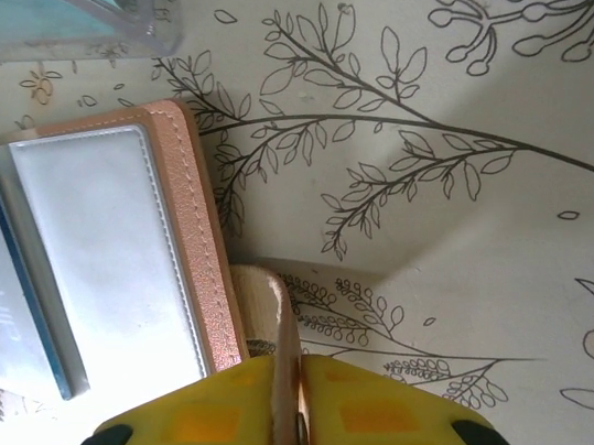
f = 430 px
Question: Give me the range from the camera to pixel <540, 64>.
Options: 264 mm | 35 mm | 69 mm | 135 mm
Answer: 69 mm

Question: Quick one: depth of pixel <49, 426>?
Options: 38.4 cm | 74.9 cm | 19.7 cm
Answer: 19.7 cm

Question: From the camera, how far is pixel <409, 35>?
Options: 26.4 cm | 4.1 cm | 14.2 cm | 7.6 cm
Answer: 7.6 cm

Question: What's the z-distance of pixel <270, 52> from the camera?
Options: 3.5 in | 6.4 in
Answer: 3.5 in

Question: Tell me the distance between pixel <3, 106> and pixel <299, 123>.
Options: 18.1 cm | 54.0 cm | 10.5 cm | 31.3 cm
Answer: 10.5 cm

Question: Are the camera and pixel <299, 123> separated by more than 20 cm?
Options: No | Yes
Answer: No

